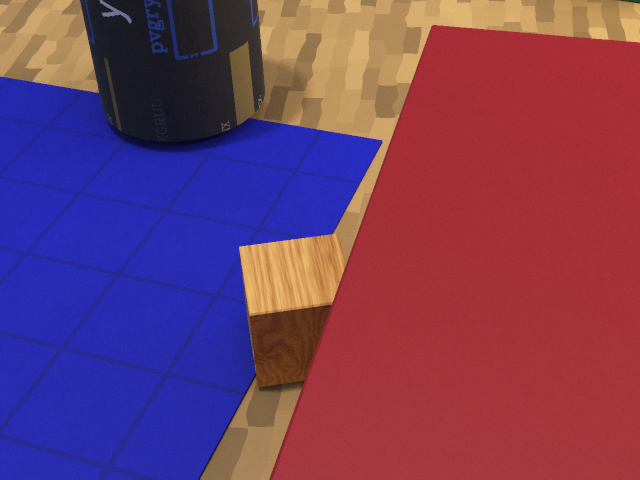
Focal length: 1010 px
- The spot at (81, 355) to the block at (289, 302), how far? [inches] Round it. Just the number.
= 3
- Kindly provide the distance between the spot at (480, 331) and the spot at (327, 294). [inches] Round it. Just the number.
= 4
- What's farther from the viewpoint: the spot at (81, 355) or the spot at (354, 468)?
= spot at (81, 355)
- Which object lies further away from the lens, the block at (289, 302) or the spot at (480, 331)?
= block at (289, 302)
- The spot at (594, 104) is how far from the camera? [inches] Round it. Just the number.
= 11
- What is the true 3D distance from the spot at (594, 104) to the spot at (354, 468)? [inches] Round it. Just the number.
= 6
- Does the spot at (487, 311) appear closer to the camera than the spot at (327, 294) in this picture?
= yes
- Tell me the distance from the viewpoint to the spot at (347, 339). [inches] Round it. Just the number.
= 9
